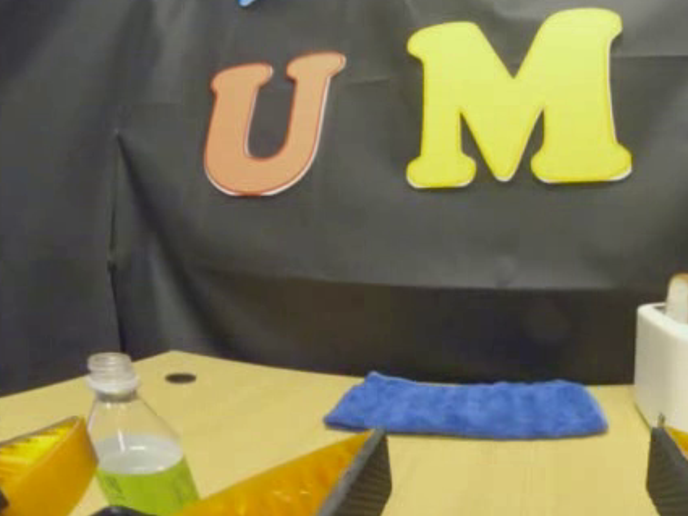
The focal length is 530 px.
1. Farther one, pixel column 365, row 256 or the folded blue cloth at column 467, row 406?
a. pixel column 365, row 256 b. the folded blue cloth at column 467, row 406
a. pixel column 365, row 256
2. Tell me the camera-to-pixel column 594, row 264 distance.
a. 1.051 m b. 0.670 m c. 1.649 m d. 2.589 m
b. 0.670 m
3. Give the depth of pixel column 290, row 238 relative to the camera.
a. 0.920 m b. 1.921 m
a. 0.920 m
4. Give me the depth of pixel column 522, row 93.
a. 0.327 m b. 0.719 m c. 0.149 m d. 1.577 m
b. 0.719 m
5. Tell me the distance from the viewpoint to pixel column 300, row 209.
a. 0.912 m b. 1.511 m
a. 0.912 m
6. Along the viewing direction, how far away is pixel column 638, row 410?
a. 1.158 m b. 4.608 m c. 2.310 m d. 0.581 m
d. 0.581 m
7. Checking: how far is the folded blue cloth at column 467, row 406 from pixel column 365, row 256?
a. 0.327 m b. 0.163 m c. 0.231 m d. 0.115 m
a. 0.327 m
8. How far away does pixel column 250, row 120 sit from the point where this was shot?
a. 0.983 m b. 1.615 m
a. 0.983 m
